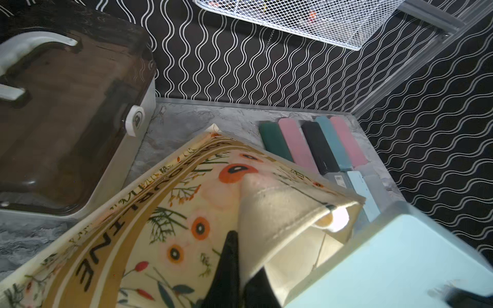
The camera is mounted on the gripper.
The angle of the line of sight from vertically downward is 36°.
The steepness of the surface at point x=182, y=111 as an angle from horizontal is 0°.
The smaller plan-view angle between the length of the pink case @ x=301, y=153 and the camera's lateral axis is 72°.
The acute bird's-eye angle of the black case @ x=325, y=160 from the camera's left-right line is 75°.
